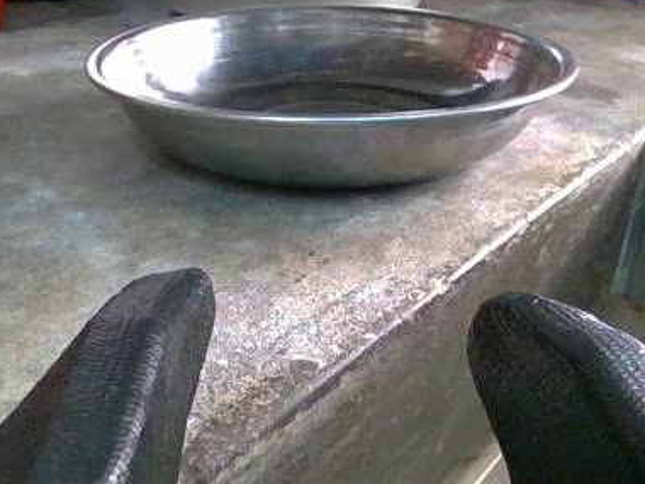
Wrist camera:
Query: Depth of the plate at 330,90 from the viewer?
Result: ~29.2 cm
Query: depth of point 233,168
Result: ~20.8 cm
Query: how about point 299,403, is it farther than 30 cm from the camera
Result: no
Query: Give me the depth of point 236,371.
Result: ~13.5 cm
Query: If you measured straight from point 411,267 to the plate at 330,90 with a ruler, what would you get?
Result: ~14.0 cm
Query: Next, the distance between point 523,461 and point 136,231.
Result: ~12.7 cm
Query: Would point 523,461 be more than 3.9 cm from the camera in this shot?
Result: yes
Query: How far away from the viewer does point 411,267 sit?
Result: ~17.2 cm
